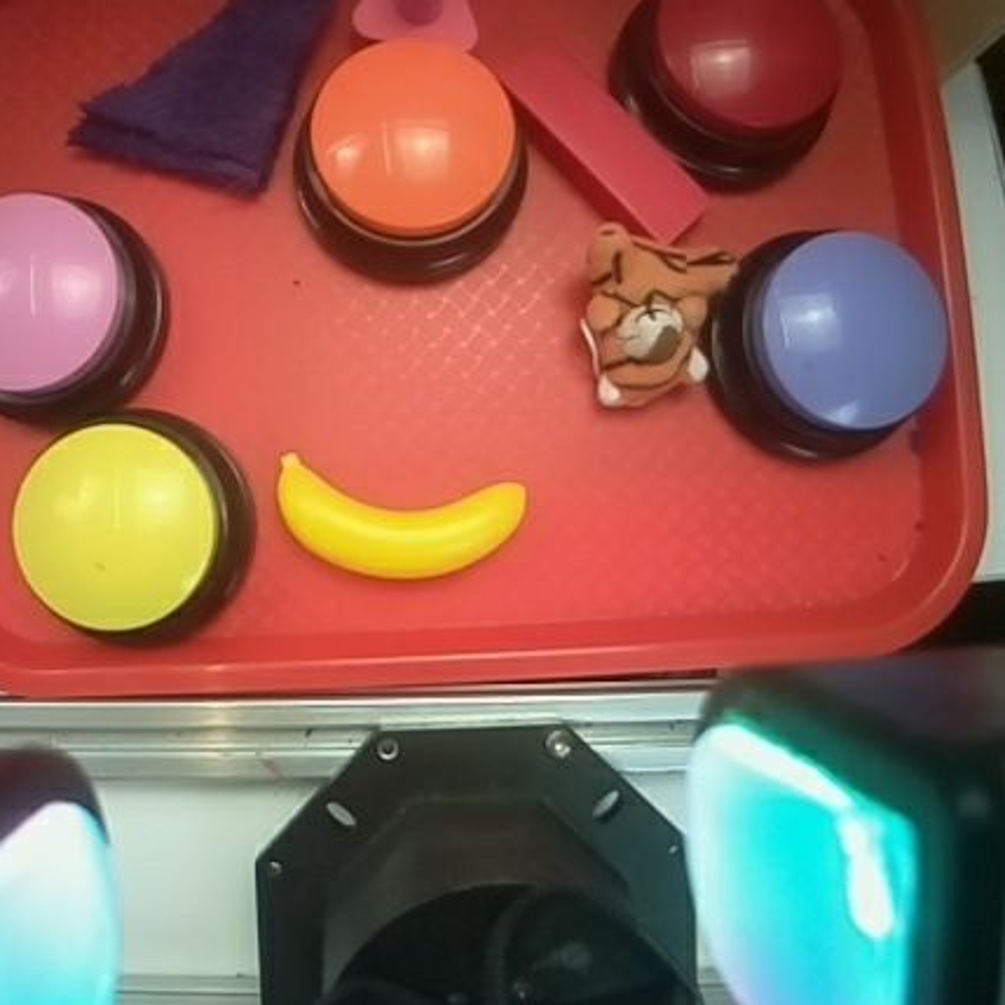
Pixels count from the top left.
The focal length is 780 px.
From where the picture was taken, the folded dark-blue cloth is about 0.283 metres away.
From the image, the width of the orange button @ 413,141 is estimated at 0.071 metres.
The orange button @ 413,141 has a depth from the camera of 0.257 metres.
